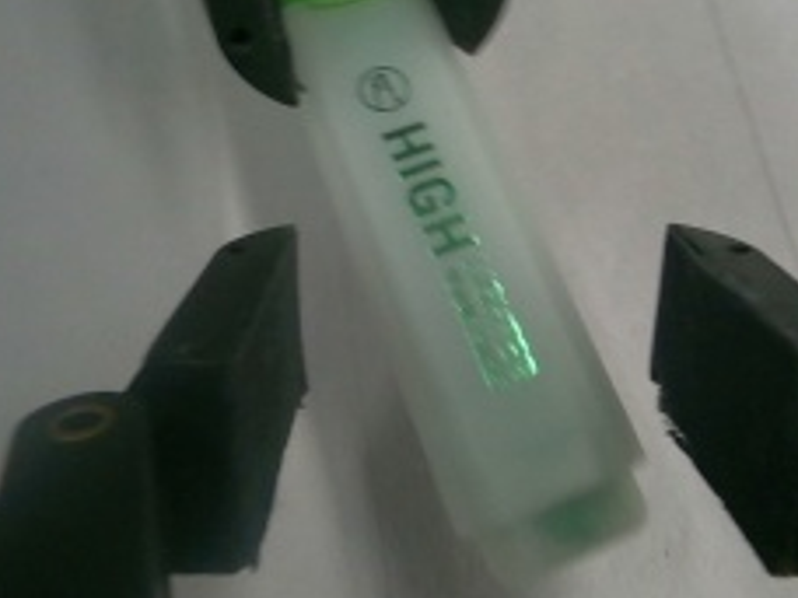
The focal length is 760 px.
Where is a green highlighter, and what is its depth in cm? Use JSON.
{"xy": [530, 442], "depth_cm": 9.2}
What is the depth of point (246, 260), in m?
0.089
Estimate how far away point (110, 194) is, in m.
0.139
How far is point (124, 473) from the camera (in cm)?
5.9
